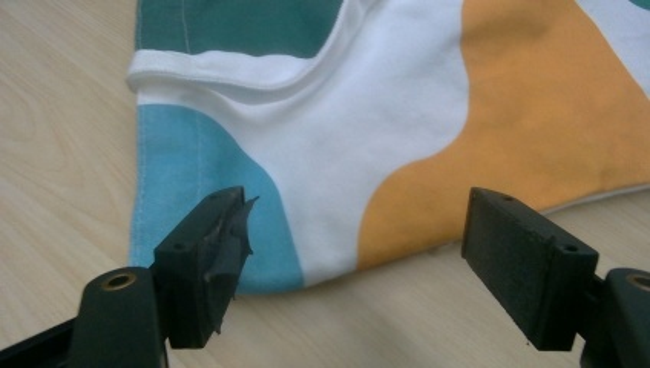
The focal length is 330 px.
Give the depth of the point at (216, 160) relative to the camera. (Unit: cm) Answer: Around 14.0 centimetres.
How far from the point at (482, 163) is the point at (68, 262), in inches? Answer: Estimated: 7.5 inches.
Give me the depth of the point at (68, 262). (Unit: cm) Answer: 14.4 centimetres or so.
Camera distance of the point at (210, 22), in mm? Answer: The depth is 189 millimetres.
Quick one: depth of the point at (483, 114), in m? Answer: Roughly 0.164 metres.
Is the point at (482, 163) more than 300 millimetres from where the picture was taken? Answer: no
